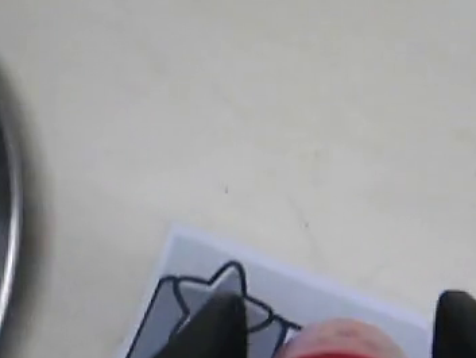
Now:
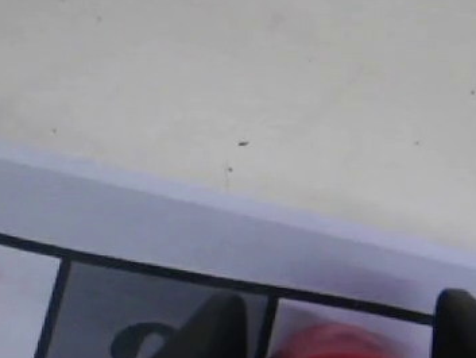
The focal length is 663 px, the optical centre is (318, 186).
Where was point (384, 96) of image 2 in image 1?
out of view
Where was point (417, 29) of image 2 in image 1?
out of view
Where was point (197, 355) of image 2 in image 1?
on the gripper
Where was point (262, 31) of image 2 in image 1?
out of view
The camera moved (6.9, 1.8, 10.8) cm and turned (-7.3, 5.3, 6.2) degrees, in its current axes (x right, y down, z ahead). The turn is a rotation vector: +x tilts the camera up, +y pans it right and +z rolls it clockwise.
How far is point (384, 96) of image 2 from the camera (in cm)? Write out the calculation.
In image 1: out of view, so can't triangulate
Estimated depth ≈ 15.0 cm
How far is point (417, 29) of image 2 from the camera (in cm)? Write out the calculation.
In image 1: out of view, so can't triangulate
Estimated depth ≈ 15.2 cm
